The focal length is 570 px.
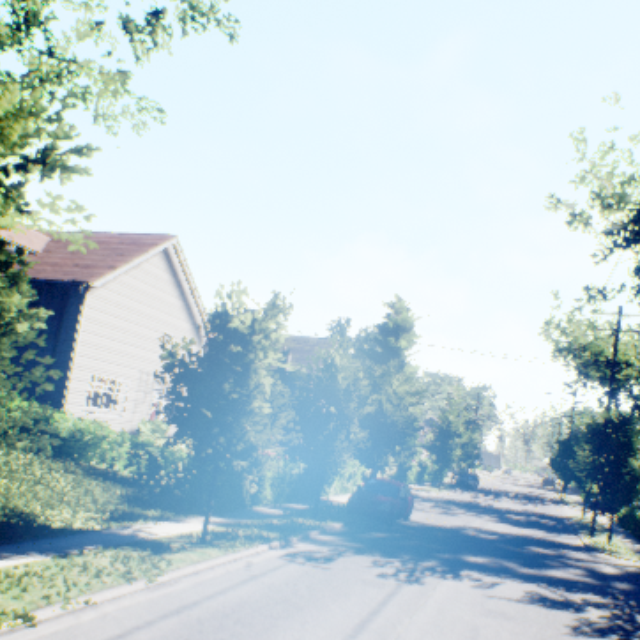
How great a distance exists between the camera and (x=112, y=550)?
37.0 ft

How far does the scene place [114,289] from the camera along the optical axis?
95.8 feet

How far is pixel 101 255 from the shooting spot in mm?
30910

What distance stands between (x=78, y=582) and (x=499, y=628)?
777cm

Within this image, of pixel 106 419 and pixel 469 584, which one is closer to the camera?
pixel 469 584

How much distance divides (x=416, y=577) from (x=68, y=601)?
846 cm

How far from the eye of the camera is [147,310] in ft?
104

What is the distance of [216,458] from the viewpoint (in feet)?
44.8

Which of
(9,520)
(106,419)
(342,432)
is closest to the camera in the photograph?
(9,520)

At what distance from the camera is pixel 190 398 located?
13.3 m

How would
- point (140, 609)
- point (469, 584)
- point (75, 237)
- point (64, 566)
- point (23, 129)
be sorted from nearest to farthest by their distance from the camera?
1. point (23, 129)
2. point (75, 237)
3. point (140, 609)
4. point (64, 566)
5. point (469, 584)

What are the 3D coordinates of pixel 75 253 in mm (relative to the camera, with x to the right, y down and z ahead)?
(-13136, -3272, 31667)

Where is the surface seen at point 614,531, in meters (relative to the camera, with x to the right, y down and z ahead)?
(17.71, 12.80, 32.01)

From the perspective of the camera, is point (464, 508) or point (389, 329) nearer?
point (464, 508)

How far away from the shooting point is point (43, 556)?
1036 cm

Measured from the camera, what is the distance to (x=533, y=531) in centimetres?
2671

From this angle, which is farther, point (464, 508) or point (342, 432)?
point (464, 508)

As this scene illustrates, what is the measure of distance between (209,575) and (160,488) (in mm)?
9442

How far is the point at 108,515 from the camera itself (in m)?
14.8

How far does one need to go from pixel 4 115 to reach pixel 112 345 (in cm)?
2307

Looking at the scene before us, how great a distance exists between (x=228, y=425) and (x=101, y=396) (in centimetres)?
1761

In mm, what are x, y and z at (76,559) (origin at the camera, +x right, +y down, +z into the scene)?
(-4649, 4626, 10417)

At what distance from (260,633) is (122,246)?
89.0 feet
